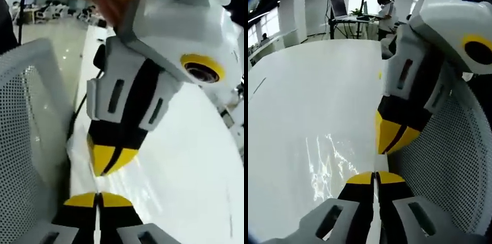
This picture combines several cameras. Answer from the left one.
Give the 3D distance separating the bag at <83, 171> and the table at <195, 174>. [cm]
That's roughly 31.7 cm.
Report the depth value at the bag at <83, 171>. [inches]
The camera is 7.7 in from the bag at <83, 171>.
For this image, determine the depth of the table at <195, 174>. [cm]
Estimated at 32.0 cm.
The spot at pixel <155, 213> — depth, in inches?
It's 7.9 in away.
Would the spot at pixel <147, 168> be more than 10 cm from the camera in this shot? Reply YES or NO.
YES
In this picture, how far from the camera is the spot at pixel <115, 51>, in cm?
Looks like 8.0 cm.
